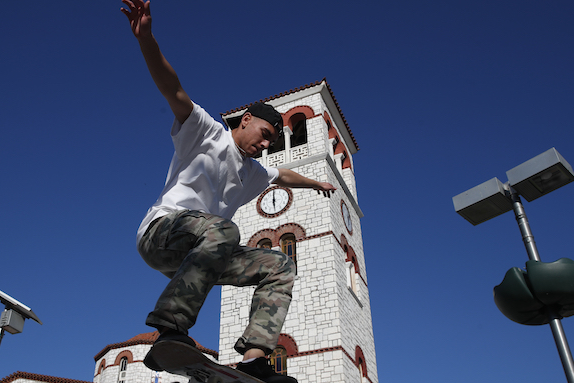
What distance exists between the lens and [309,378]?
13719 millimetres

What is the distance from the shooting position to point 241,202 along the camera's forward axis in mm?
3548

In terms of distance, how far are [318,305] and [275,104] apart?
31.6 feet

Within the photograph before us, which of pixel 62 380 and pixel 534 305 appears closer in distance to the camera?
pixel 534 305

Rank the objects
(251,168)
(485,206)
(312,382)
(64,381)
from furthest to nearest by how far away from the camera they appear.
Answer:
1. (64,381)
2. (312,382)
3. (485,206)
4. (251,168)

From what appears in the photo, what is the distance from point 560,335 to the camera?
3.98m

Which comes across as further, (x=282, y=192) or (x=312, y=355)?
(x=282, y=192)

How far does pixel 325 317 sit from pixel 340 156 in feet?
29.5

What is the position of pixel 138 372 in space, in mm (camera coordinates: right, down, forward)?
(-7109, 8667, 23453)

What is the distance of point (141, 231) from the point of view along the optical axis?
3001 millimetres

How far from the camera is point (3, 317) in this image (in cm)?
762

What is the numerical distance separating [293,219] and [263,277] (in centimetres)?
1416

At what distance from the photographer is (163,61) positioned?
2.66 meters

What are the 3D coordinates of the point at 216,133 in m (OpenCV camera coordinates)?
(-0.44, -0.36, 3.13)

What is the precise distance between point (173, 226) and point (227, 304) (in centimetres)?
1367

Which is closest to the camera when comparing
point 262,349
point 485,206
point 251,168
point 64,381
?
point 262,349

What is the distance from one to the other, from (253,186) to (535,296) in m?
2.29

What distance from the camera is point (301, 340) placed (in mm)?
14446

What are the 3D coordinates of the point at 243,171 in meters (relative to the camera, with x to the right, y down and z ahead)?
(-0.29, -0.14, 3.37)

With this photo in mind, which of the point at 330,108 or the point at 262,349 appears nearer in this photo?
the point at 262,349

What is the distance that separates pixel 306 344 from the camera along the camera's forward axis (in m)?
14.3

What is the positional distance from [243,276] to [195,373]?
64 cm

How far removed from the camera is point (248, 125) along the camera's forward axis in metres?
3.36
